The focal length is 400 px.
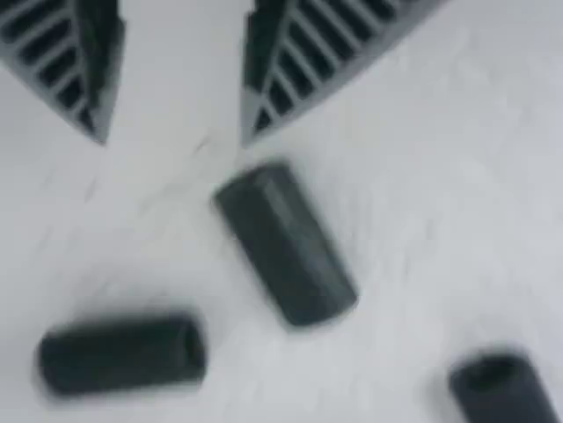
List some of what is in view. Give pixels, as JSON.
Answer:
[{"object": "black sleeve", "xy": [286, 256]}]

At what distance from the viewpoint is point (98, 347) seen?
0.15 metres

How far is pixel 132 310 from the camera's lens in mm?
174

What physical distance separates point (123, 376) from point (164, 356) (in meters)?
0.02

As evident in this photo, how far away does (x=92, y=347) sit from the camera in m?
0.15

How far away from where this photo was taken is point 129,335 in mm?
157

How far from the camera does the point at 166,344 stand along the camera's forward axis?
0.15 metres

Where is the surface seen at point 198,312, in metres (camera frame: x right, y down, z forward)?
(-0.034, 0.047, 0.175)

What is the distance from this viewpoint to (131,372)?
152 mm

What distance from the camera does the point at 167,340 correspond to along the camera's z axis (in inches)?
6.09

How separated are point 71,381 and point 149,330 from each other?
0.108 feet

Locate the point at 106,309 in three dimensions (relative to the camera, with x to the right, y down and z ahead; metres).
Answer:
(-0.073, 0.045, 0.174)

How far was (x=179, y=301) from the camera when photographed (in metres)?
0.18
